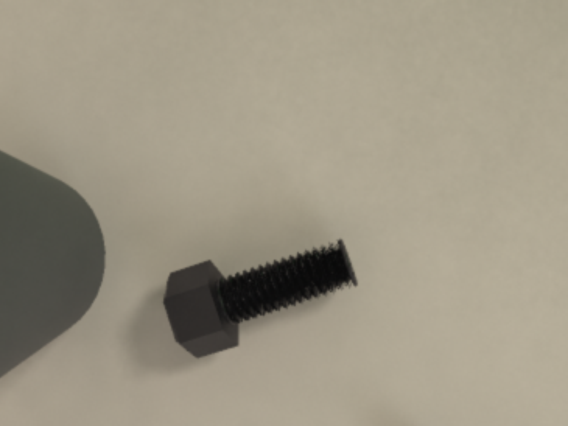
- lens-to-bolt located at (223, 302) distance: 0.197 m.
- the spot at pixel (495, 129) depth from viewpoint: 0.208 m.
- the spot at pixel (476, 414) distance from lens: 0.206 m.
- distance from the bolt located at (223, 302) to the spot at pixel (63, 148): 0.084 m.
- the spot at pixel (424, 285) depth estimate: 0.209 m.
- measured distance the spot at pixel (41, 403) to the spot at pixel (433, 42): 0.182 m.
